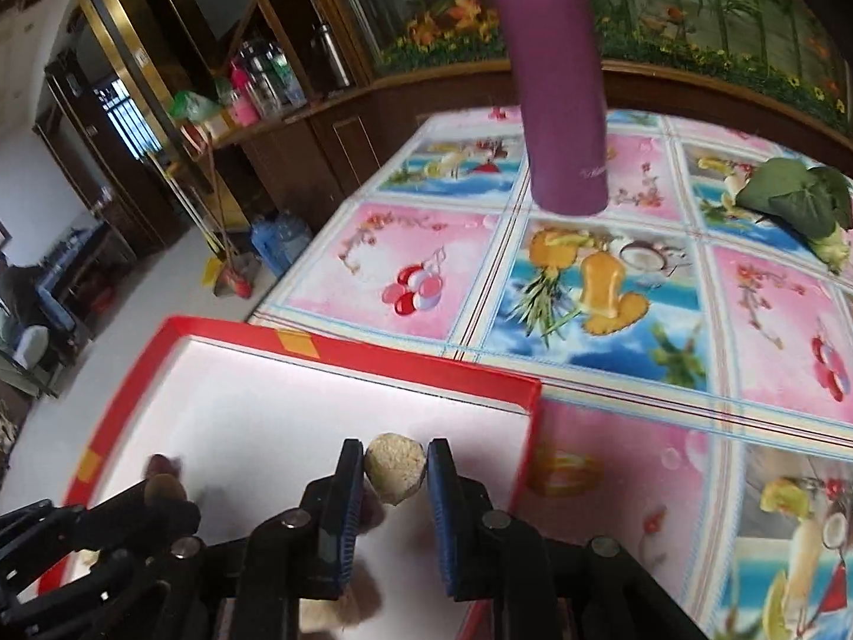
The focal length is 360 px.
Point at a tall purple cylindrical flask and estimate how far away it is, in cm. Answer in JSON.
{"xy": [578, 135], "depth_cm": 17.6}
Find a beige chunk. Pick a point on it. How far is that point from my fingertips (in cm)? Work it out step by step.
Where the fingertips would meet: at (395, 460), depth ≈ 12.9 cm
Beige chunk: at (395, 460), depth ≈ 11.4 cm
Forward = object depth − fingertip depth = 11.4 − 12.9 = -1.5 cm
Right of the fingertips ≈ 0.0 cm
Down from the fingertips ≈ -0.5 cm
Straight-line distance = √(forward² + right² + down²) = √((-1.5)² + 0.0² + (-0.5)²) = 1.6 cm
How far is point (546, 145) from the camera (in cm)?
19.3
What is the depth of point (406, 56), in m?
0.872
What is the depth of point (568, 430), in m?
0.141
